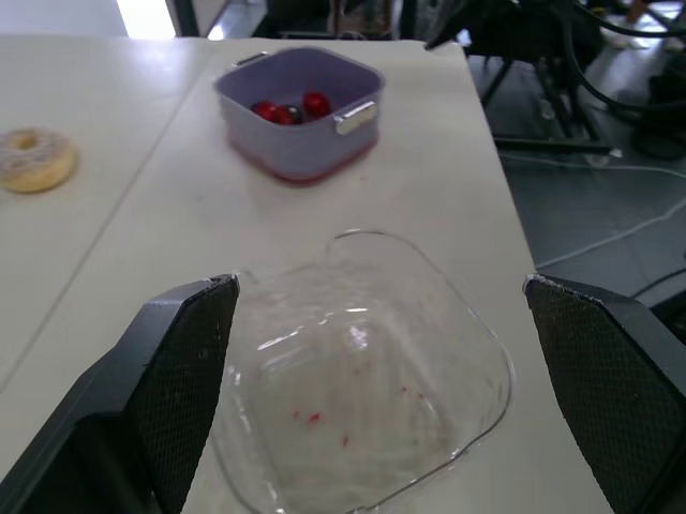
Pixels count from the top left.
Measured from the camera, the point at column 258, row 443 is 26 centimeters away.
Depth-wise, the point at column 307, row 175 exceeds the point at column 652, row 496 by 35 centimeters.
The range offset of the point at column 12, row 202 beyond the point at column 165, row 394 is 34 centimeters.
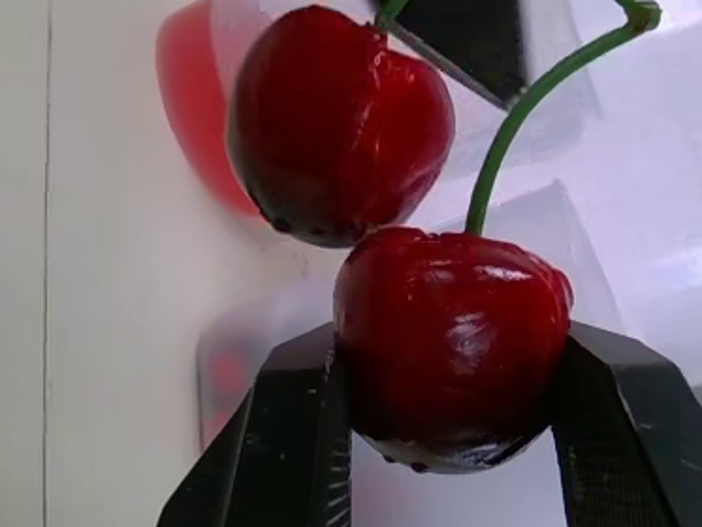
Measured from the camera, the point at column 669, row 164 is 75 centimeters away.
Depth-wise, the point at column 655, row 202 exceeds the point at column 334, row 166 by 66 centimeters.
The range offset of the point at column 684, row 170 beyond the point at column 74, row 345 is 40 centimeters.
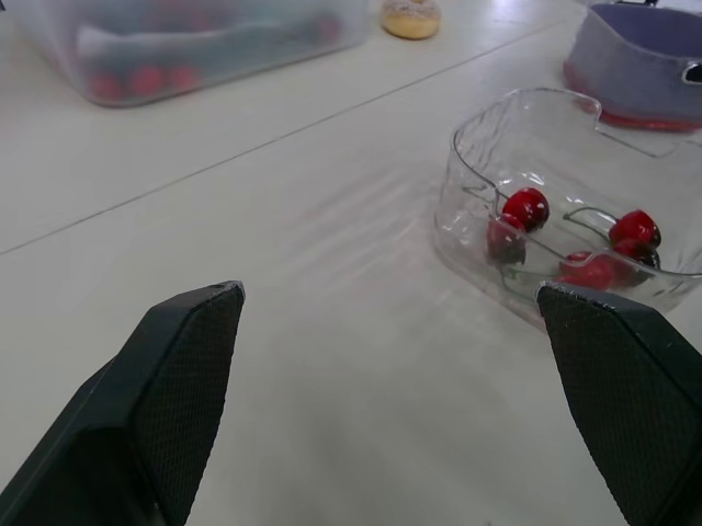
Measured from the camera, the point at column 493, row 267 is 28 centimeters away.
